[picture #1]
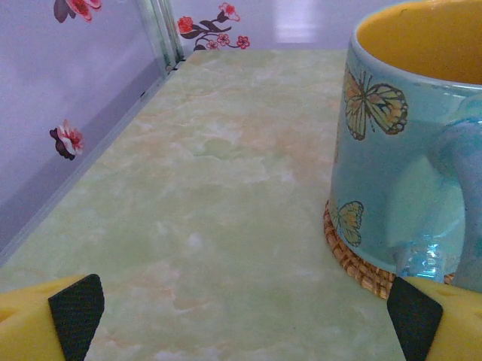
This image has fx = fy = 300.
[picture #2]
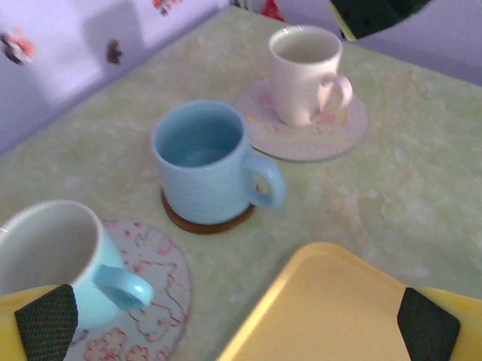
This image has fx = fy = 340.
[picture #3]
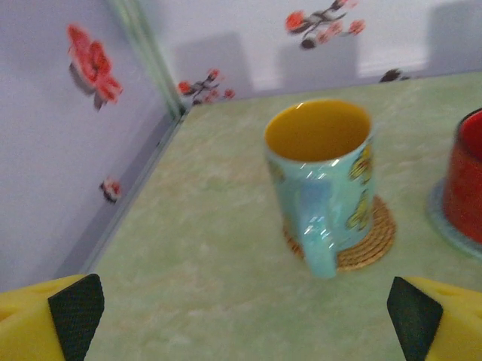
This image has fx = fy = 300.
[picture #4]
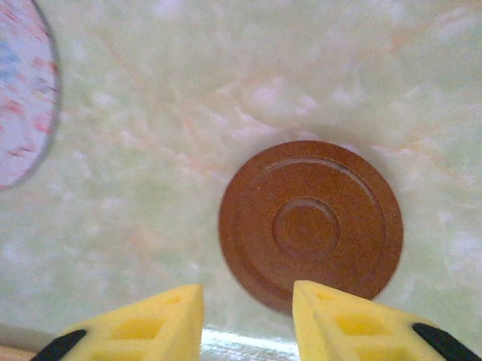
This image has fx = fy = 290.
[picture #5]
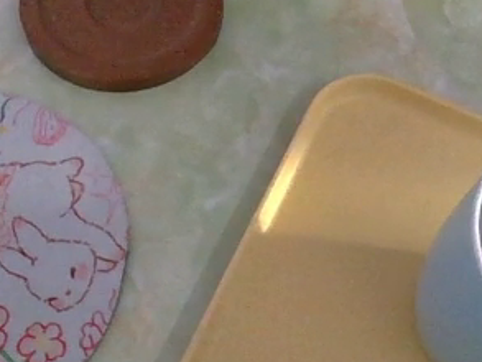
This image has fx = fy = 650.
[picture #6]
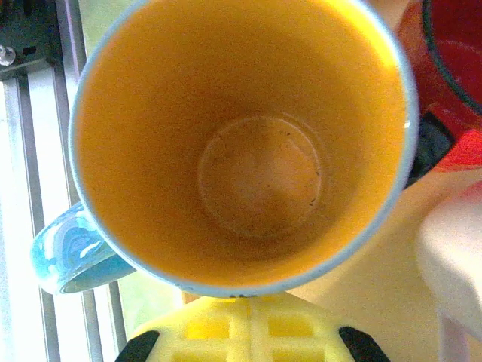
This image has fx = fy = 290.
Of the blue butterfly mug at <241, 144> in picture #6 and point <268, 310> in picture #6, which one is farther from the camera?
the blue butterfly mug at <241, 144> in picture #6
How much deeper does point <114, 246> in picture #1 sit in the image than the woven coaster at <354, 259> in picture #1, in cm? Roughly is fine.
4 cm
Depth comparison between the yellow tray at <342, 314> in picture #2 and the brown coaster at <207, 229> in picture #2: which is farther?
the brown coaster
